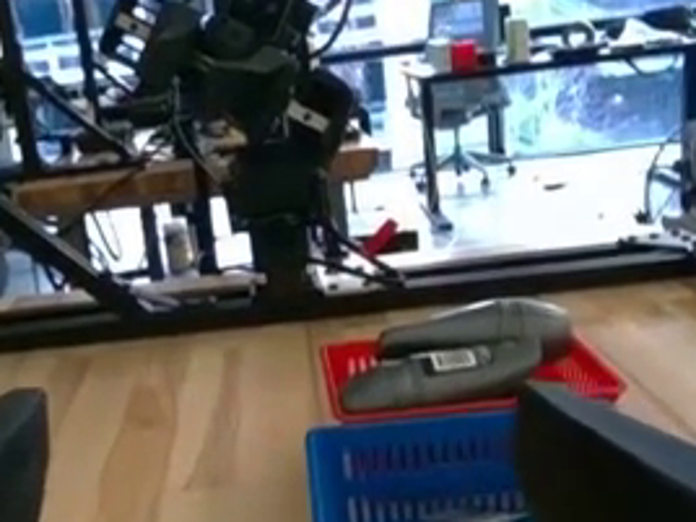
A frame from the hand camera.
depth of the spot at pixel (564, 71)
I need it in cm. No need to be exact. 425 centimeters
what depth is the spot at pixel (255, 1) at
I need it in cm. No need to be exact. 60 centimeters
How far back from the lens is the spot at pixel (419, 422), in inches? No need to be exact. 17 inches
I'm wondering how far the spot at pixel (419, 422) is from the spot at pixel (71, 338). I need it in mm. 433 millimeters
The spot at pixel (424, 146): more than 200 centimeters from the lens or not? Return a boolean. True
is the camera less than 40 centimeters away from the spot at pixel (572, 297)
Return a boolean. False
